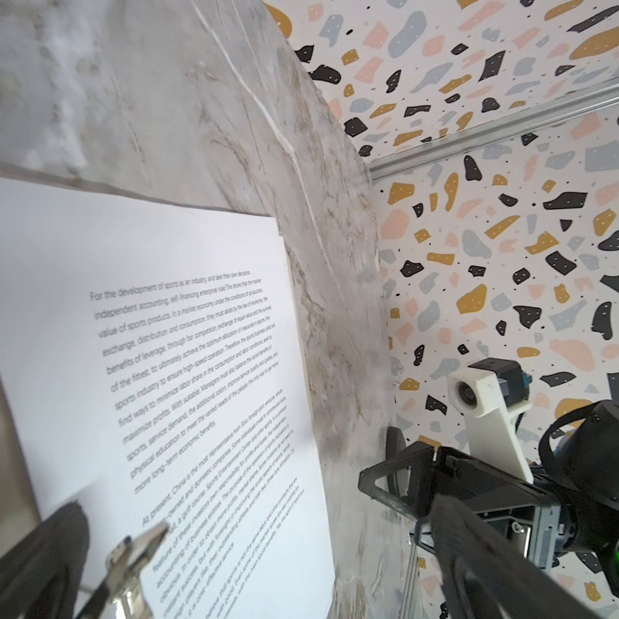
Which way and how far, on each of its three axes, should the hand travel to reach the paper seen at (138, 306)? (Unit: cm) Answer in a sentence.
Reaching the paper seen at (138, 306) means the fingers travel 5.1 centimeters left, 2.7 centimeters up and 7.7 centimeters forward.
